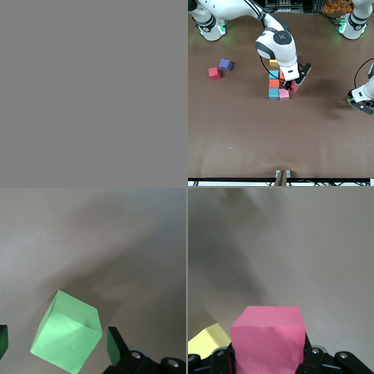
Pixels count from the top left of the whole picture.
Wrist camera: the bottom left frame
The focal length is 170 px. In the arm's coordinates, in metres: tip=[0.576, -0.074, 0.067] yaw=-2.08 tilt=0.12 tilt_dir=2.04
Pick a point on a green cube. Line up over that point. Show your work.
Green cube: at (66, 337)
Where the gripper would land: (59, 327)
Gap right in the image ≈ 0.006 m
Gap up in the image ≈ -0.011 m
Image right, in the arm's axes = (cos(yaw), sin(yaw)) = (cos(-2.08), sin(-2.08)) = (-0.487, -0.873)
Image up, in the arm's axes = (-sin(yaw), cos(yaw)) = (0.873, -0.487)
Move = gap right · image right + gap up · image up = 0.006 · (-0.487, -0.873) + (-0.011) · (0.873, -0.487) = (-0.013, 0.000) m
New position = tip + move = (0.576, -0.074) + (-0.013, 0.000) = (0.563, -0.074) m
Length of the move = √((-0.013)² + 0.000²) = 0.013 m
Lined up already (within 0.02 m)? 0.013 < 0.02, so yes
